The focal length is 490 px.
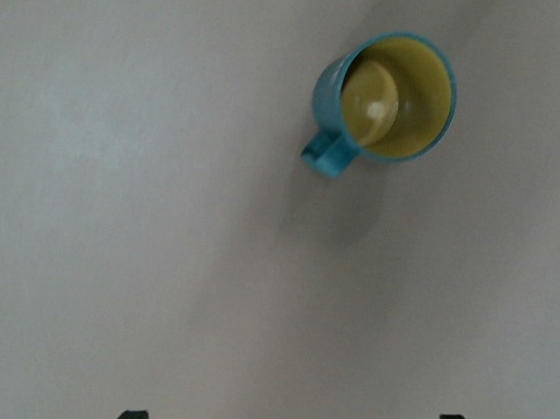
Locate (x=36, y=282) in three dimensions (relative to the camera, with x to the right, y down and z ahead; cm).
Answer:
(-18.9, 5.7, 39.6)

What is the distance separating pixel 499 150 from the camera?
43.3 centimetres

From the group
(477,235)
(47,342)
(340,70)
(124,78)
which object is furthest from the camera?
(477,235)

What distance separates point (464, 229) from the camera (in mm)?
441

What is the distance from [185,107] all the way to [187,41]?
1.93 inches

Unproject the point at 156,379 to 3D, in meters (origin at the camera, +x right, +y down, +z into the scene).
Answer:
(-0.106, 0.146, 0.423)

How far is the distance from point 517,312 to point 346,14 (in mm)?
324

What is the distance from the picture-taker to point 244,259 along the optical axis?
1.365 feet

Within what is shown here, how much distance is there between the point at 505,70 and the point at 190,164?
0.929 feet

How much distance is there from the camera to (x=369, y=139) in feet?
1.302

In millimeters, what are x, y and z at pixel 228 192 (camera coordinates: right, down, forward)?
(-41, -13, 405)

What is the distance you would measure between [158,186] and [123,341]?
134mm

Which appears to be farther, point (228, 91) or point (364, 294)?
point (364, 294)

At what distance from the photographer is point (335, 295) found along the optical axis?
1.422ft

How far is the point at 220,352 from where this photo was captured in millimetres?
427

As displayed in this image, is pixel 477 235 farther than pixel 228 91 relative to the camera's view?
Yes

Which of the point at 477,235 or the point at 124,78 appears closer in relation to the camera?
the point at 124,78

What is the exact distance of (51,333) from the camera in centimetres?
40.4

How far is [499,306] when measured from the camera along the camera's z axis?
460 millimetres

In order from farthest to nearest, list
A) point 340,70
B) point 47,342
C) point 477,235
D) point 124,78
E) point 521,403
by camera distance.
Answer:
point 521,403
point 477,235
point 47,342
point 124,78
point 340,70

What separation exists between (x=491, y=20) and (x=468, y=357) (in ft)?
1.032

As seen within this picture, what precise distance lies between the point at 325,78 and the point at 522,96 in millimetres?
196

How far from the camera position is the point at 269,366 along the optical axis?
1.430 feet
